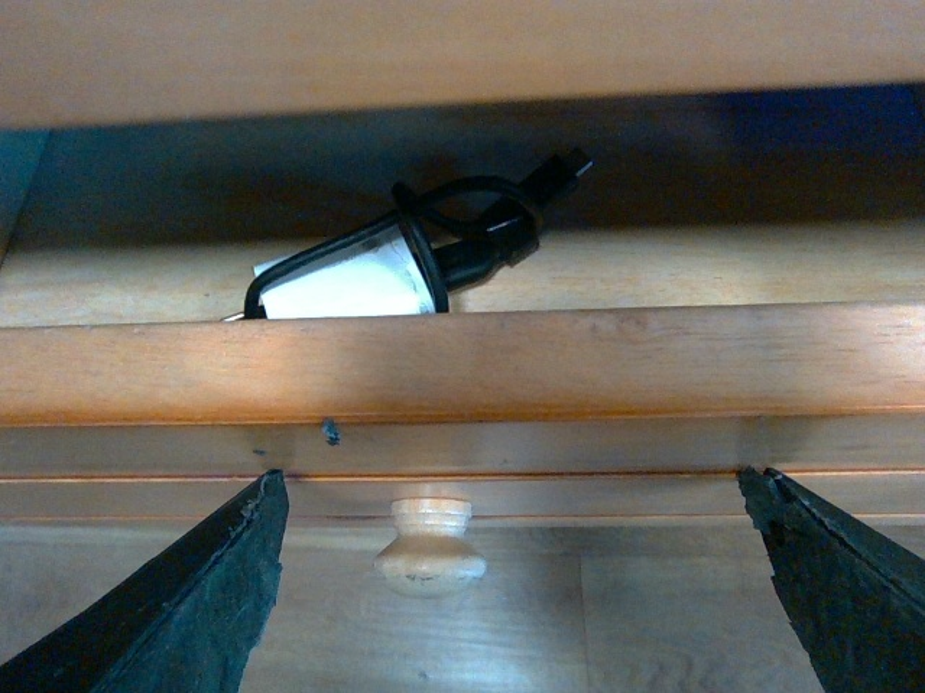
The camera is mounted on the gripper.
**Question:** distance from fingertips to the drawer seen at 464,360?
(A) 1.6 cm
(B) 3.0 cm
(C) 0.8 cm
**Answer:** B

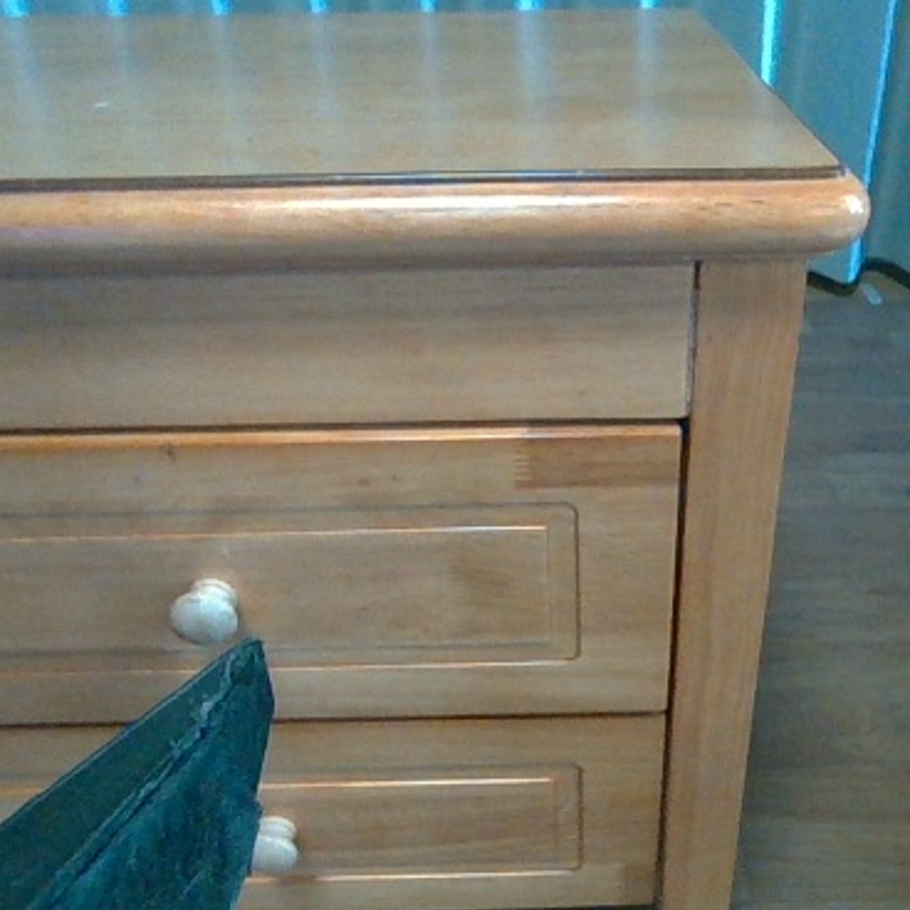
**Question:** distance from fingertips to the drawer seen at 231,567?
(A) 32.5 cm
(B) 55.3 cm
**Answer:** A

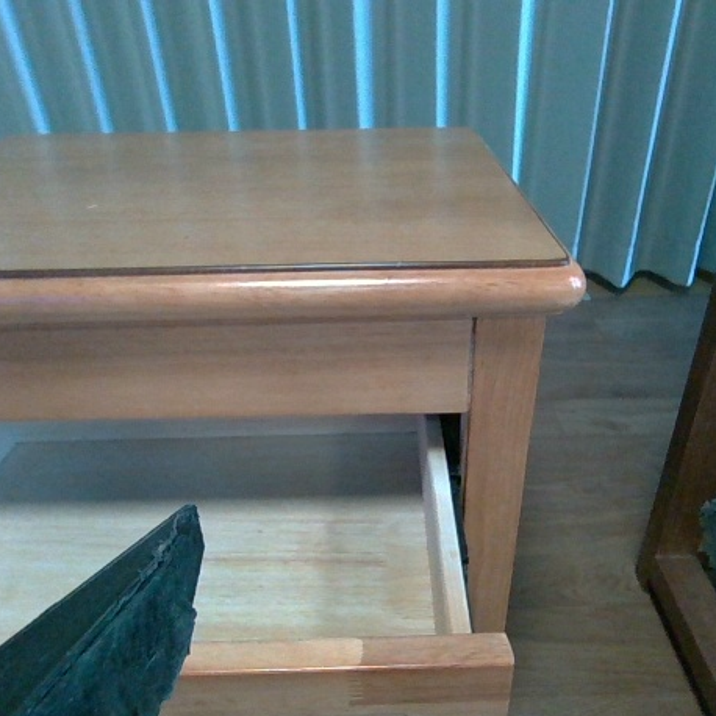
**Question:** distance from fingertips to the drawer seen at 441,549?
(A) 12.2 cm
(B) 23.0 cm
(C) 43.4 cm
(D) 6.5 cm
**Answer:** B

